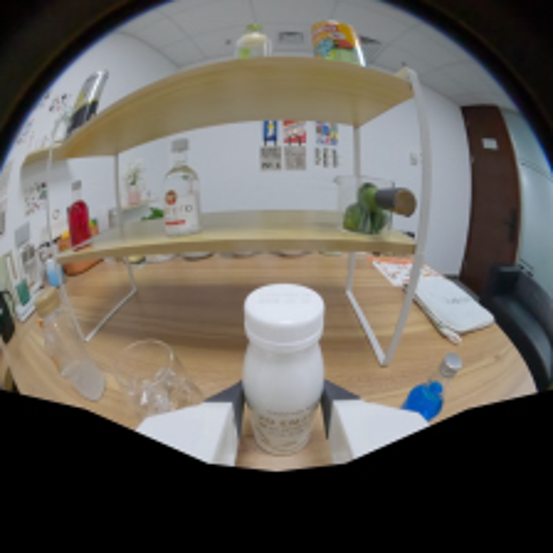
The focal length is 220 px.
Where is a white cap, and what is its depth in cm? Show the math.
Position in the image: (280, 317)
Opposite edges: (245, 317), (322, 317)
Apparent span = 322 − 245 = 77 px
Real span ≈ 3.3 cm
Depth = focal length × real span / apparent span = 220 × 3.3 / 77 = 9.4 cm
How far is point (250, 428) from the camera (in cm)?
17.1
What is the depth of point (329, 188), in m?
1.835
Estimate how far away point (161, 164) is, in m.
1.603
